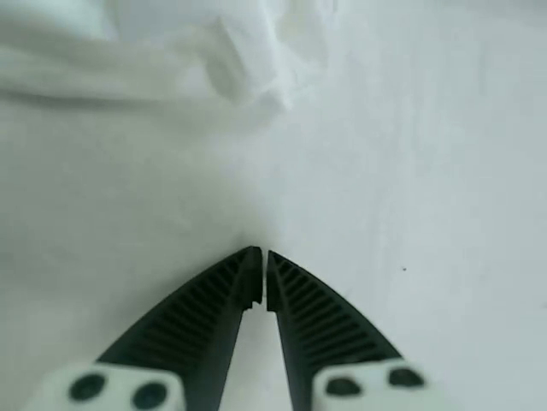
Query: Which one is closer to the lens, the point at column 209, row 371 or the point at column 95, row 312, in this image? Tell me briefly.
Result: The point at column 209, row 371 sits closer.
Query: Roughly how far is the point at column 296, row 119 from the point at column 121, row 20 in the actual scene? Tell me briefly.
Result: They're about 5.7 centimetres apart.
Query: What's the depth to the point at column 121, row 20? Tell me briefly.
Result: 10.9 centimetres or so.
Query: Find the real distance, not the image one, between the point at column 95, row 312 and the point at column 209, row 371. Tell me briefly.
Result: It comes to 5.3 centimetres.
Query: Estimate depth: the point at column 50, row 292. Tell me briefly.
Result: It's roughly 11.8 centimetres from the lens.
